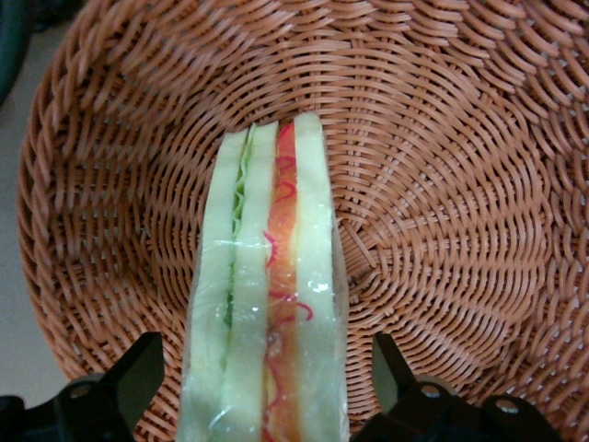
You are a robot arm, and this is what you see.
Is it the spot at (513, 344) or the sandwich near (267, 304) that's farther from the camera? The spot at (513, 344)
In terms of distance from the camera, does the basket near (442, 202) exceed the spot at (130, 63)? (Y/N) Y
Is the camera more than 300 mm away from the spot at (256, 97)? (Y/N) N
Work out how far the spot at (535, 286) is from the camera's viewpoint. 183 mm
Who's farther from the camera here, the spot at (40, 160) or the spot at (571, 292)? The spot at (571, 292)
How far does the camera sit from the spot at (219, 234)? 134 mm
Calculate the distance from the basket near (442, 202) to the sandwich near (267, 304). 105 mm
